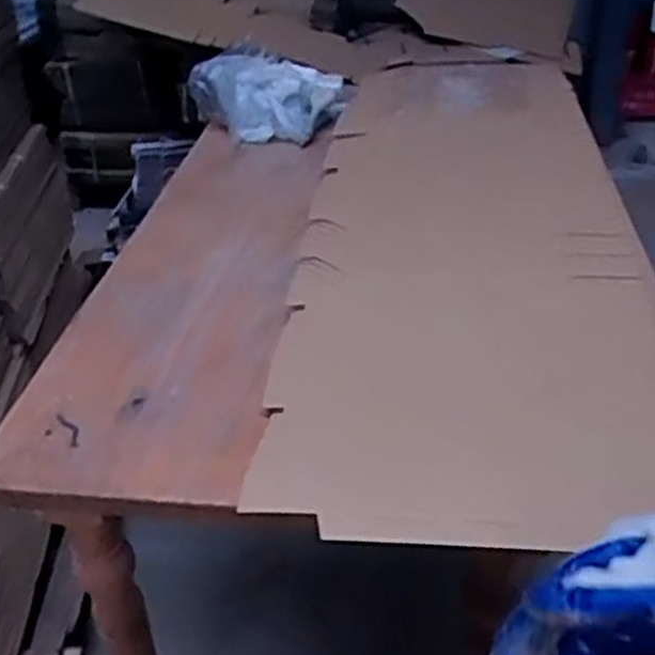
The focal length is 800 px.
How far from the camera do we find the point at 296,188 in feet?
3.948

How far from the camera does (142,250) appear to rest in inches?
45.61

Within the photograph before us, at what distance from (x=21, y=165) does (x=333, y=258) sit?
0.873 metres

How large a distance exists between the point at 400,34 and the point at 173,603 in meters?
1.889

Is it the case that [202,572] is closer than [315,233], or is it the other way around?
[315,233]

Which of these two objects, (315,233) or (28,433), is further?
(315,233)

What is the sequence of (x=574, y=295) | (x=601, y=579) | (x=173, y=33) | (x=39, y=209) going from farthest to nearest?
(x=173, y=33) → (x=39, y=209) → (x=574, y=295) → (x=601, y=579)

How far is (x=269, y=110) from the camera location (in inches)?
53.84

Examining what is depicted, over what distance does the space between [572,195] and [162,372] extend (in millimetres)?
606

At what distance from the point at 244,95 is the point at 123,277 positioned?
44.3 centimetres

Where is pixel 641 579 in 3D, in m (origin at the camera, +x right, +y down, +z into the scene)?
(0.140, 0.112, 0.355)

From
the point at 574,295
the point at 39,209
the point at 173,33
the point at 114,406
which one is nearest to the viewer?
the point at 114,406

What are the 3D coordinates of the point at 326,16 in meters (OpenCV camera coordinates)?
(-0.004, -0.934, 2.402)

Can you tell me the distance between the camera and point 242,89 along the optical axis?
53.23 inches

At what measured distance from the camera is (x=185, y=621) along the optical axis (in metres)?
1.348

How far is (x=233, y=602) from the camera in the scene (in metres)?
1.370

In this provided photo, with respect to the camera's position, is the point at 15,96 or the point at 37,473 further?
the point at 15,96

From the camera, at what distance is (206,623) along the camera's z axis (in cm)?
136.0

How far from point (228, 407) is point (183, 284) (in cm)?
29.4

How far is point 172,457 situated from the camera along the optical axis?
77.8 cm

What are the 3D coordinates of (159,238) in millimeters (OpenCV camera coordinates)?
(-251, -133, 1188)

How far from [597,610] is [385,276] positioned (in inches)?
26.62

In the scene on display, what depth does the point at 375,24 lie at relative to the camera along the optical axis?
2501mm
